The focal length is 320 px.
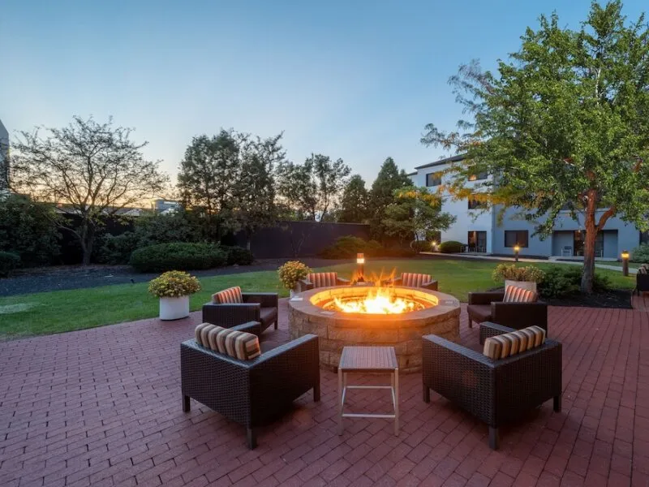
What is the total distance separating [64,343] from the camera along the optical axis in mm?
5453

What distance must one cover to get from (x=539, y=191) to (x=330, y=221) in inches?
729

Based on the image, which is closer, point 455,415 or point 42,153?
point 455,415

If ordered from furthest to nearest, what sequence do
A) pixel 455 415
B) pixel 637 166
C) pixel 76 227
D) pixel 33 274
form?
pixel 76 227, pixel 33 274, pixel 637 166, pixel 455 415

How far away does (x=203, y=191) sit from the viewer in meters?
17.4

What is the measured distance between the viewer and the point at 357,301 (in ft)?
19.9

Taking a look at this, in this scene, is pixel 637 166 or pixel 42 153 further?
pixel 42 153

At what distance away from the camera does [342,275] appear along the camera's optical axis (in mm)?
13852

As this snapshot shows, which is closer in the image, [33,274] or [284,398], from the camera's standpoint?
[284,398]

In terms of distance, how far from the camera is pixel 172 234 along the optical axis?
16.4m

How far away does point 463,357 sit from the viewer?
291 cm

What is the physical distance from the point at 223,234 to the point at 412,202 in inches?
527

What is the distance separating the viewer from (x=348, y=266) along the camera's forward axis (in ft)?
55.8

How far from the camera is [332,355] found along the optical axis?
4234 millimetres

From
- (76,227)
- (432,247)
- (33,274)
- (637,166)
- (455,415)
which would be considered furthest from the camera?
(432,247)

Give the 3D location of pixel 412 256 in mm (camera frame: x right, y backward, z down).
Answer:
(6199, -22625, 943)

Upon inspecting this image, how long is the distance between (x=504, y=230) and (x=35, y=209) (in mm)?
28515

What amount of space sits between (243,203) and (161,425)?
49.2ft

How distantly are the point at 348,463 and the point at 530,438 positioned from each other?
162 cm

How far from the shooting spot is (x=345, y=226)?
24.9 m

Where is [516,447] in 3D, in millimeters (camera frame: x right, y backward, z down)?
(1586, -2656, 1687)

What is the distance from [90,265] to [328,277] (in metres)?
13.4

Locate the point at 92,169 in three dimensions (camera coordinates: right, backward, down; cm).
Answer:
(-1076, -1493, -345)
